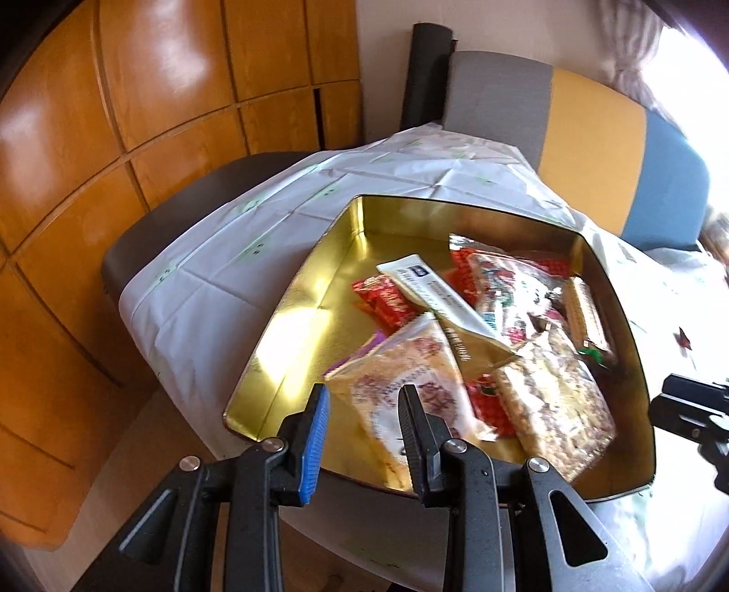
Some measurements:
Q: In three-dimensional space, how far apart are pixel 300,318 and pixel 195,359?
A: 11.1 cm
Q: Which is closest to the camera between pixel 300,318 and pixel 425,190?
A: pixel 300,318
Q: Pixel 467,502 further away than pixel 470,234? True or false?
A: false
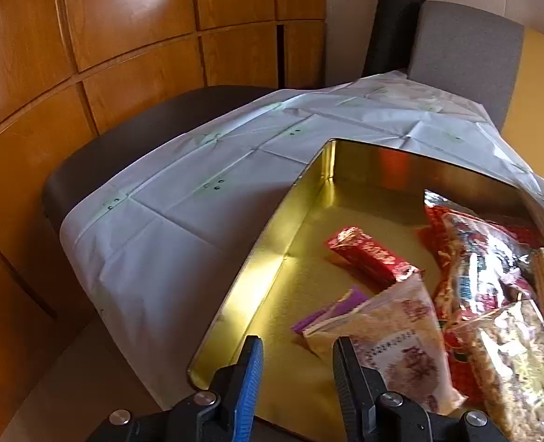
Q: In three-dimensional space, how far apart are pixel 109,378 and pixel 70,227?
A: 60.9 cm
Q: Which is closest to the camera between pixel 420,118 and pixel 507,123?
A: pixel 420,118
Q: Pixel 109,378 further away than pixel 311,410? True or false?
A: true
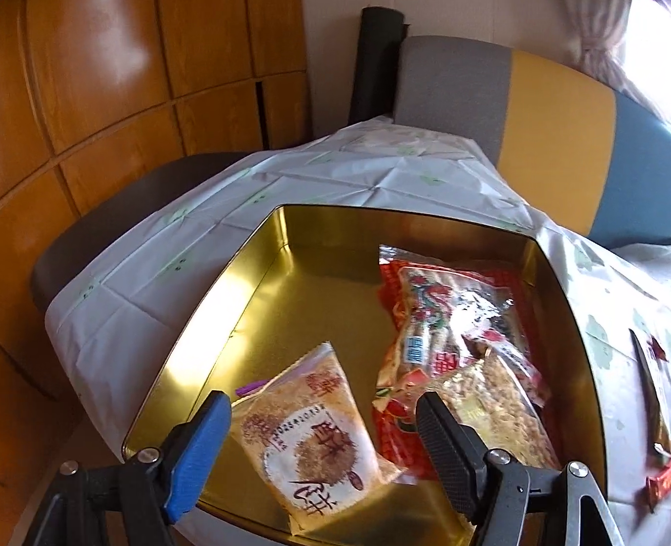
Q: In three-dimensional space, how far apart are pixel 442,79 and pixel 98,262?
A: 102.5 cm
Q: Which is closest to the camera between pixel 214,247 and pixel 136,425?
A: pixel 136,425
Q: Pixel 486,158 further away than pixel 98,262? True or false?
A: true
